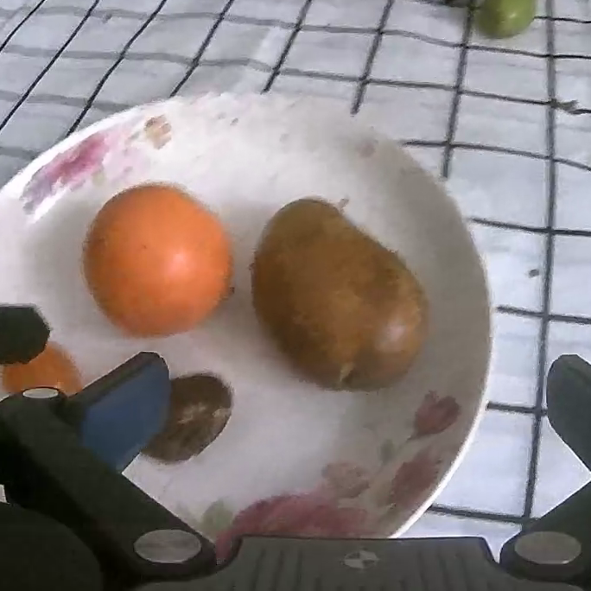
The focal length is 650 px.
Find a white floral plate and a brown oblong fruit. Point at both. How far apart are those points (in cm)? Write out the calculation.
White floral plate: pixel (448, 215), depth ~ 22.3 cm
Brown oblong fruit: pixel (339, 294), depth ~ 19.1 cm
Offset in the image plane ~ 4.3 cm
Depth offset = 22.3 - 19.1 = 3.2 cm
Distance = sqrt(offset in the image plane**2 + depth offset**2) = sqrt(4.3**2 + 3.2**2) = 5.4 cm
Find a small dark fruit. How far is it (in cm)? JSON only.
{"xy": [192, 417], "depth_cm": 17.9}
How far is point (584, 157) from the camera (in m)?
0.282
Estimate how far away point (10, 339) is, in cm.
15.4
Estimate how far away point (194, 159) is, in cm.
26.7
